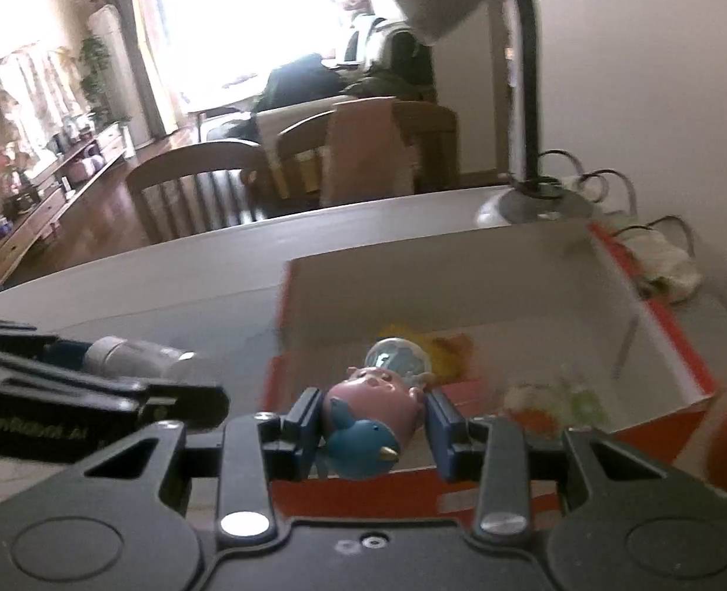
Point (x=619, y=301) has a depth from the camera of 29.8 cm.
Comparing how far point (x=144, y=385) and point (x=667, y=355) are from the camera, the farther is point (x=667, y=355).
Between point (x=398, y=354) and point (x=182, y=75), the distance is 498.0 cm.
Of point (x=182, y=75) and point (x=157, y=201), the shallower in depth is point (x=157, y=201).
The scene depth at point (x=167, y=460) is 7.3 cm.
Taking depth into account, point (x=619, y=301) and point (x=167, y=460) are 32.7 cm apart.
Measured from the camera, point (x=398, y=354) is 15.1 cm away.
